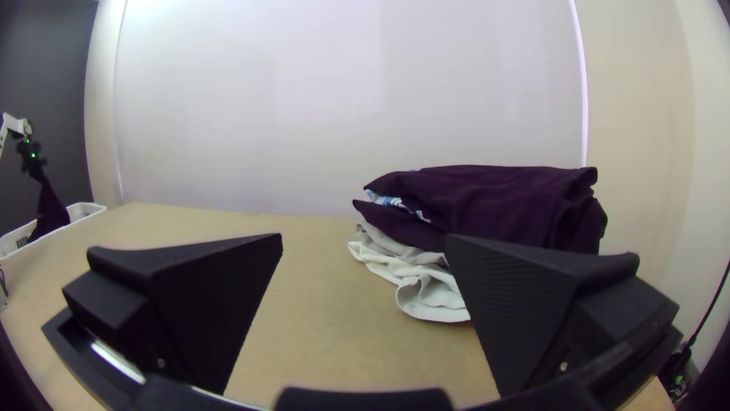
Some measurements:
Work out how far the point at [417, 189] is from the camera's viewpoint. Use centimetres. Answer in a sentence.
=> Along the camera's viewing axis, the point at [417, 189] is 31.5 centimetres out.
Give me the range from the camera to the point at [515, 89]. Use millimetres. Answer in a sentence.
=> Measured from the camera, the point at [515, 89] is 584 millimetres away.
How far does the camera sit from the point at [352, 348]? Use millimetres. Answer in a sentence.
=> The estimated depth of the point at [352, 348] from the camera is 216 millimetres.
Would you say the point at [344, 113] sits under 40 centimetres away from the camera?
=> no
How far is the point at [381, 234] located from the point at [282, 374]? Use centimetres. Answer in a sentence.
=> Measured in 3D, the distance from the point at [381, 234] to the point at [282, 374] is 22.6 centimetres.
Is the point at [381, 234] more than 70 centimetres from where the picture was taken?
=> no
